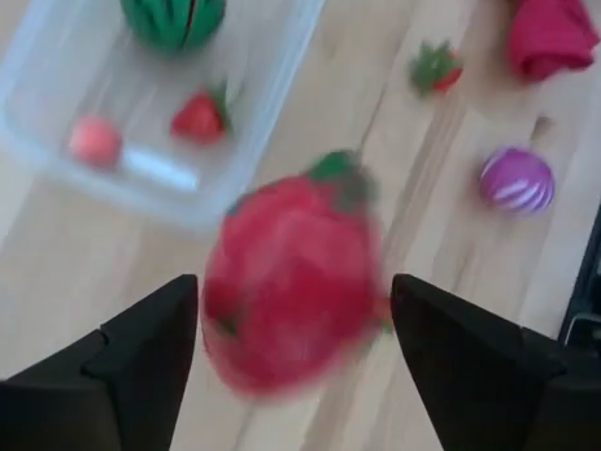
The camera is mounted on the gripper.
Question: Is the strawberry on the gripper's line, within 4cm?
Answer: Nope.

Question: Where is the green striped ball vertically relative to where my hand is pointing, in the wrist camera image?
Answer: 8.6cm up.

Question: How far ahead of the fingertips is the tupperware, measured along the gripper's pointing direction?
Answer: About 17.4cm.

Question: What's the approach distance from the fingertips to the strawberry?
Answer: About 16.8cm.

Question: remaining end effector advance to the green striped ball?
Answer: About 16.2cm.

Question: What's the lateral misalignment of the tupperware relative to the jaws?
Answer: 8.1cm to the left.

